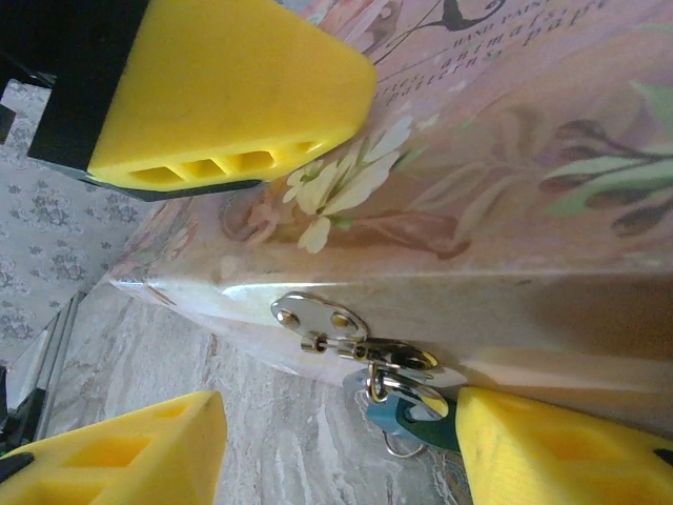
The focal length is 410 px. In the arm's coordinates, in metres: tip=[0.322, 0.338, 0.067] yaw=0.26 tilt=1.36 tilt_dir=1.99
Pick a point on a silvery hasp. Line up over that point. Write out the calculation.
Silvery hasp: at (317, 319)
Spot straight below the gripper: (445, 474)
Offset right in the picture ≈ 0.014 m, after correcting for the viewing angle (in raw pixels, the point is left of the landing spot)
Offset up in the picture ≈ 0.002 m
Picture right, in the arm's axes = (cos(yaw), sin(yaw)) = (cos(0.26), sin(0.26)) = (0.966, 0.257)
Picture up, in the arm's axes = (-sin(yaw), cos(yaw)) = (-0.257, 0.966)
Move = offset right × picture right + offset up × picture up = 0.014 × (0.966, 0.257) + 0.002 × (-0.257, 0.966) = (0.013, 0.006) m
Target = tip + move = (0.322, 0.338) + (0.013, 0.006) = (0.335, 0.344) m
Distance to move = √(0.013² + 0.006²) = 0.014 m
Already lined up (within 0.02 m)? 0.014 < 0.02, so yes
